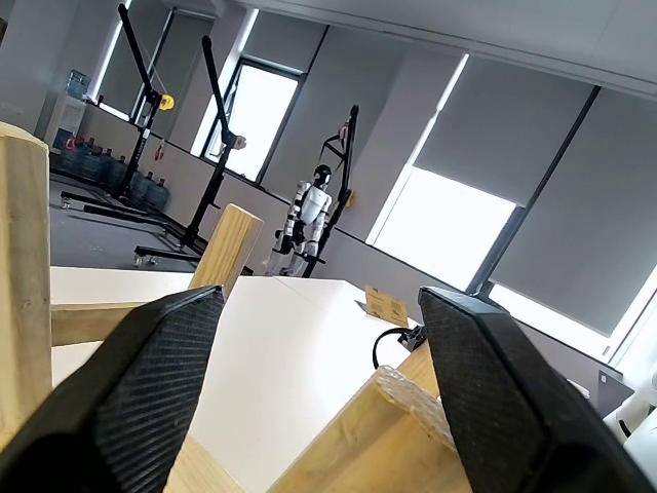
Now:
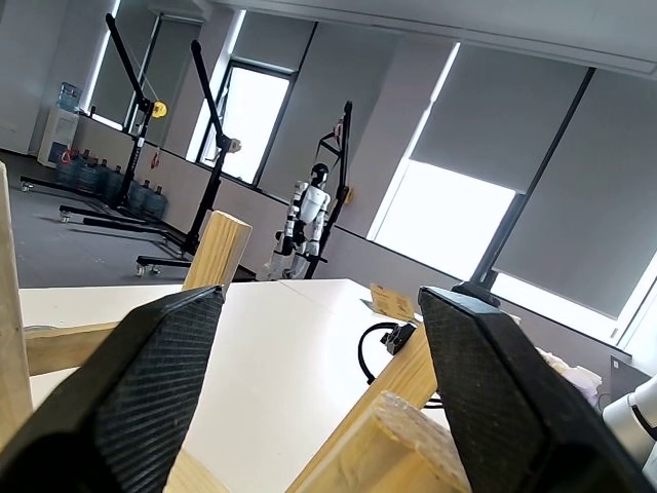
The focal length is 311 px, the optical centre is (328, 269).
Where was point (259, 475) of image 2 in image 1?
[244, 462]
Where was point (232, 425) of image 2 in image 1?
[220, 413]
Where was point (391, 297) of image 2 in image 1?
[385, 300]
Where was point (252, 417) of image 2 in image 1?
[240, 406]
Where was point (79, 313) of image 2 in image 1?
[75, 295]
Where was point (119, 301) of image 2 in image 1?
[116, 286]
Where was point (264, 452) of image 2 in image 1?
[250, 440]
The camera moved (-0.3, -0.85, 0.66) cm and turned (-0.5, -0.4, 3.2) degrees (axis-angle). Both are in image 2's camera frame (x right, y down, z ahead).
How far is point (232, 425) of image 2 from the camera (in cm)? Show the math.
Match in image 1: (220, 413)
Lens distortion: small
Corrected for the turn = (220, 413) rotated by (0.5, 0.4, -3.2) degrees = (231, 415)
Shift in y = 415 - 425 = -10 px
Pixels from centre = 415 - 269 = 146 px
Depth = (focal length × move down - pixels from centre × move ahead) / shift = (311 × (-0.85) - 146 × 0.66) / (-10) = (-264.35 - 96.36) / (-10) = -360.71 / (-10) = 36.1 cm
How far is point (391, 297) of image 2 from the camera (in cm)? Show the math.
Match in image 1: (385, 300)
Lens distortion: small
Corrected for the turn = (385, 300) rotated by (0.5, 0.4, -3.2) degrees = (389, 294)
Shift in y = 294 - 297 = -3 px, too small to triangulate
Estimated depth ≈ 124.6 cm
